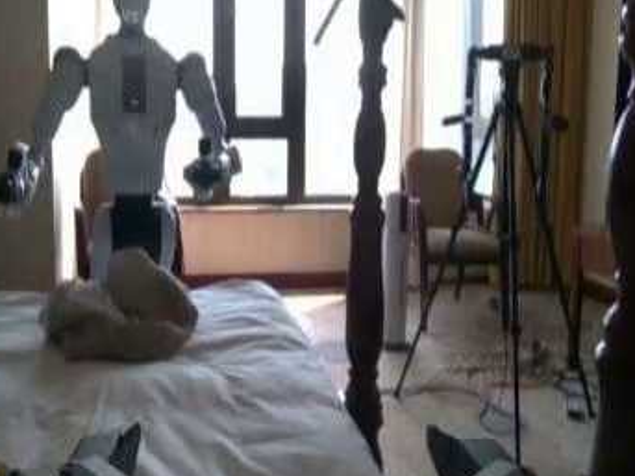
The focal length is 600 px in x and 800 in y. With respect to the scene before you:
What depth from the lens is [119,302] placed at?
1406mm

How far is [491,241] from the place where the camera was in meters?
4.025

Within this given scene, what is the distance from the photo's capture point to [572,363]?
307.0 centimetres

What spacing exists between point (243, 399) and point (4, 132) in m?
2.878

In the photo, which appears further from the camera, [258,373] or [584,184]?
[584,184]

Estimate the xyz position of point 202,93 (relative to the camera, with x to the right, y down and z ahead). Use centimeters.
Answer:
(-39.6, -36.9, 202.6)

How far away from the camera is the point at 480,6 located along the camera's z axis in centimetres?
496.0

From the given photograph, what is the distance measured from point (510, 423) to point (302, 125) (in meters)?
2.822

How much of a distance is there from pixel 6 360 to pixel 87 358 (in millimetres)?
170

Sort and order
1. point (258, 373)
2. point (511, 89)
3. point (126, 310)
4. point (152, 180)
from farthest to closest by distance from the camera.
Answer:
1. point (511, 89)
2. point (152, 180)
3. point (126, 310)
4. point (258, 373)

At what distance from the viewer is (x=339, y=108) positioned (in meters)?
4.984

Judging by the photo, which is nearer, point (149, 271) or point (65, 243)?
point (149, 271)

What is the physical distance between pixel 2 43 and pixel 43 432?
2.930 metres

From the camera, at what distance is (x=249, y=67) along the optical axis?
4792 millimetres

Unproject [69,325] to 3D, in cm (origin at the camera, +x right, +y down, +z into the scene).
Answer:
(-56.5, 14.9, 131.0)

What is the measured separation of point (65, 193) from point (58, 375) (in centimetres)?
270.4

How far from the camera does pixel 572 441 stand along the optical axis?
2.442 m

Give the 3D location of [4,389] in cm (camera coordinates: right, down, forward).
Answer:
(-57.9, 21.1, 104.9)

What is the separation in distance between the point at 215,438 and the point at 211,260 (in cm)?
370.9

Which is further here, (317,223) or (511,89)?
(317,223)

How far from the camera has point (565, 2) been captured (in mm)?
4935

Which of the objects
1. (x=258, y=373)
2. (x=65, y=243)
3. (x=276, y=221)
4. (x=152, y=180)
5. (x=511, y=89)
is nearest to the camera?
(x=258, y=373)

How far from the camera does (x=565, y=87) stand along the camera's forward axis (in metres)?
4.953
